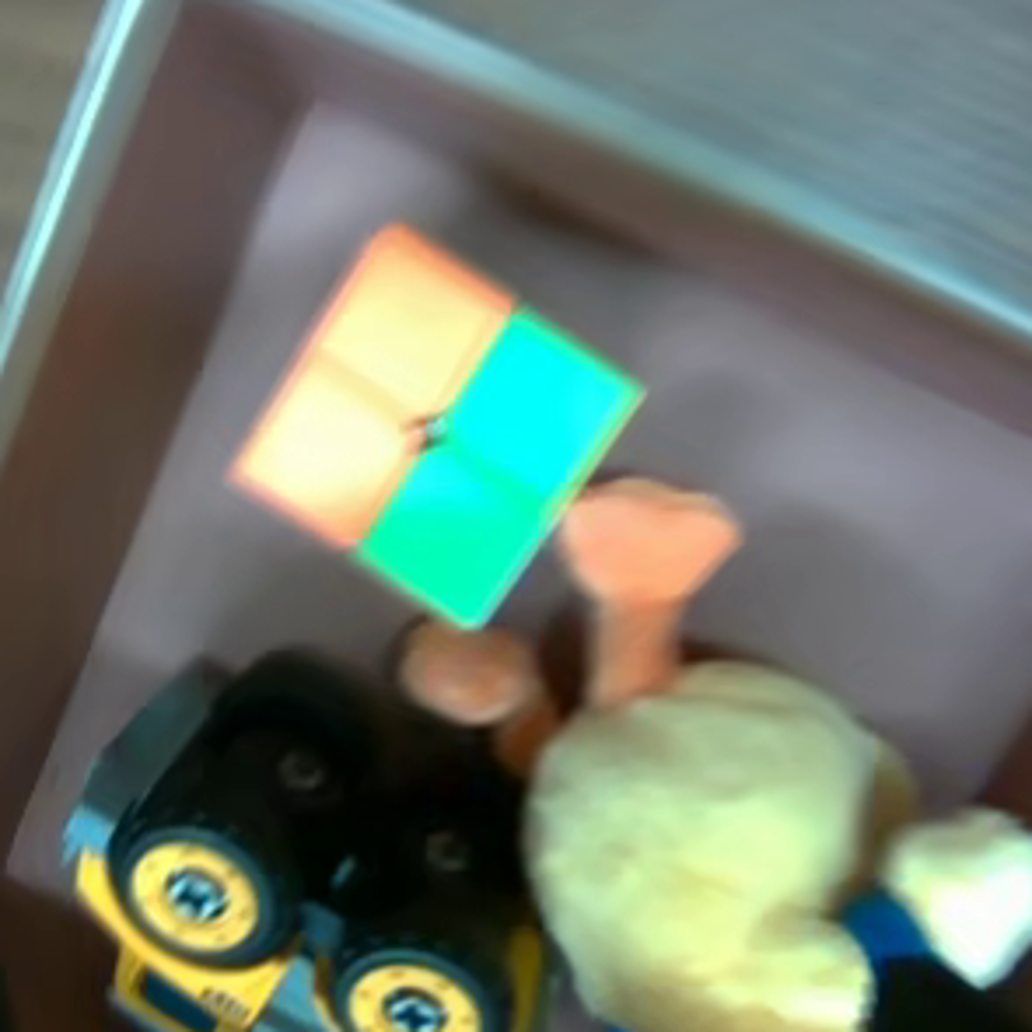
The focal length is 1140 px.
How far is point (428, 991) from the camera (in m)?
0.19
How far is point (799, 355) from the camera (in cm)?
22.7
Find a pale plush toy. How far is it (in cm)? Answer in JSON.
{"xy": [718, 795], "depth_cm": 18.9}
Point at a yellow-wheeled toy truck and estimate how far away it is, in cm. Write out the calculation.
Position in the image: (299, 816)
Endpoints: (106, 751), (536, 1027)
Apparent size = √((536 − 106)² + (1027 − 751)²) = 511 px
Real size ≈ 9.1 cm
Distance = focal length × real size / apparent size = 1140 × 9.1 / 511 = 20.3 cm
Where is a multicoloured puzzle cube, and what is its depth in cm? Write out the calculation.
Position in the image: (432, 439)
Endpoints: (306, 345), (561, 511)
Apparent size = √((561 − 306)² + (511 − 345)²) = 304 px
Real size ≈ 5.0 cm
Distance = focal length × real size / apparent size = 1140 × 5.0 / 304 = 18.8 cm
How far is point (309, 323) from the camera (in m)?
0.24
